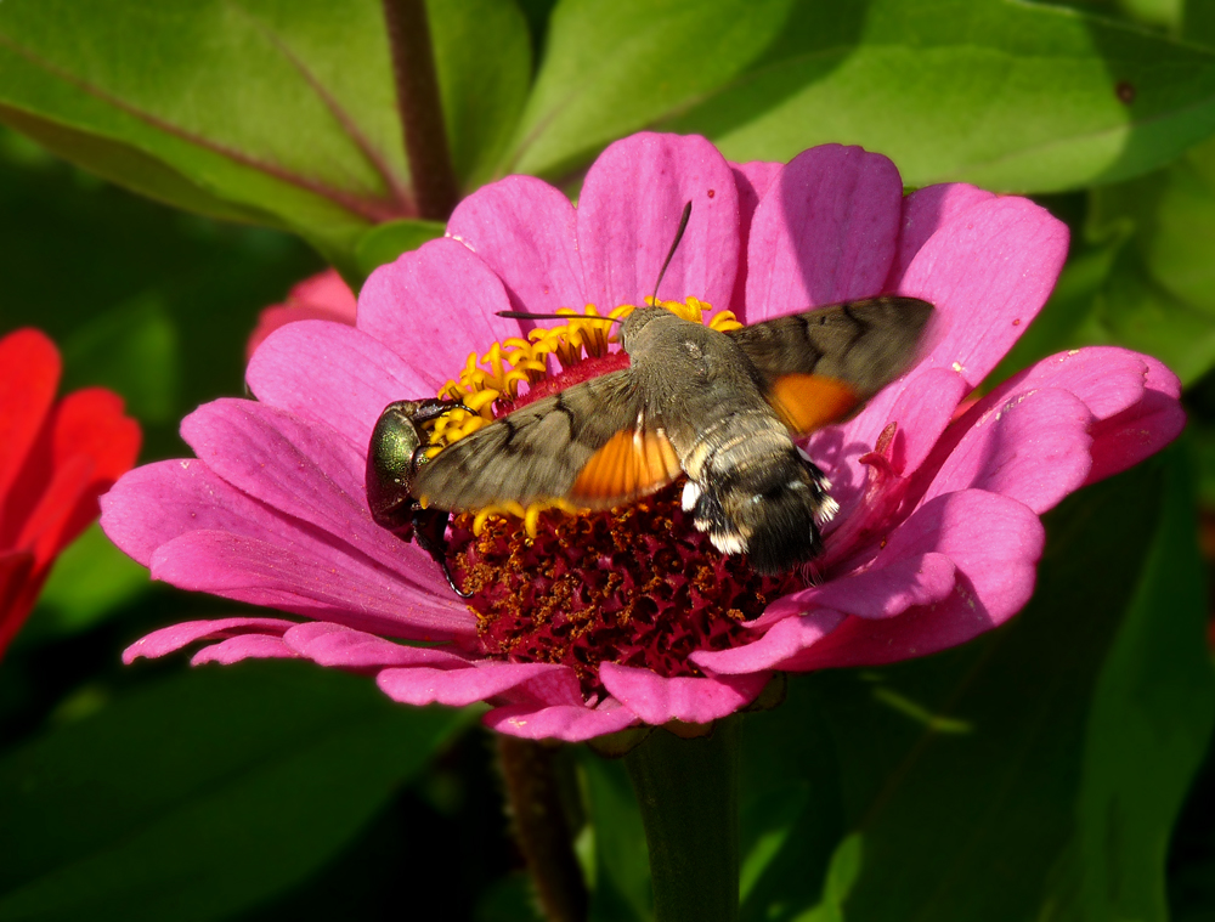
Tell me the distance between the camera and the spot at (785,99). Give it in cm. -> about 20.1 cm
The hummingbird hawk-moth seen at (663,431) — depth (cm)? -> about 16.0 cm
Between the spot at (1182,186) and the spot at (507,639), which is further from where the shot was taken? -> the spot at (1182,186)
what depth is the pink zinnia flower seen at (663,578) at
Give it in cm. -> about 16.7 cm
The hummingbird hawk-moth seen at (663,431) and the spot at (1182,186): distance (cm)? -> about 9.7 cm
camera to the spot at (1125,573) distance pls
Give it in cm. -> about 18.1 cm
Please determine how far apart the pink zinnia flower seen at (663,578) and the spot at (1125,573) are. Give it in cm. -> about 4.2 cm
